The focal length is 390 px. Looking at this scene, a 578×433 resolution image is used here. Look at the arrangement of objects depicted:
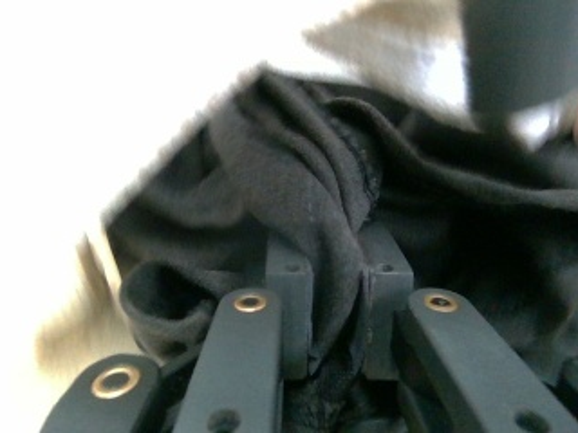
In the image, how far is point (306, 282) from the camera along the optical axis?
0.076m

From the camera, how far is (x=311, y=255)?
0.082m

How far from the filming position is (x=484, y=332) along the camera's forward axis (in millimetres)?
64

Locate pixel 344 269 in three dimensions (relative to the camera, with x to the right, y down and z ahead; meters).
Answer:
(0.011, 0.011, 0.079)

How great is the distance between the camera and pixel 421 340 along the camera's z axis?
0.066 m

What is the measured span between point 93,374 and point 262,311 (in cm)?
2.8

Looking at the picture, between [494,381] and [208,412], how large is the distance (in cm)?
3.9

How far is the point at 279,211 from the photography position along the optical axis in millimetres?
84

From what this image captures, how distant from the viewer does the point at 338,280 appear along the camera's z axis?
0.079 meters

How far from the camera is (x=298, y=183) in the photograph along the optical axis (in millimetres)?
84

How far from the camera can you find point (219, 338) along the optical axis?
0.062m

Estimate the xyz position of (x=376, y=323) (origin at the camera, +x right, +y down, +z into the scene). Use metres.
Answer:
(0.018, 0.022, 0.079)

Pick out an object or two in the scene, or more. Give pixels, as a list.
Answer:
- black garment (291, 163)
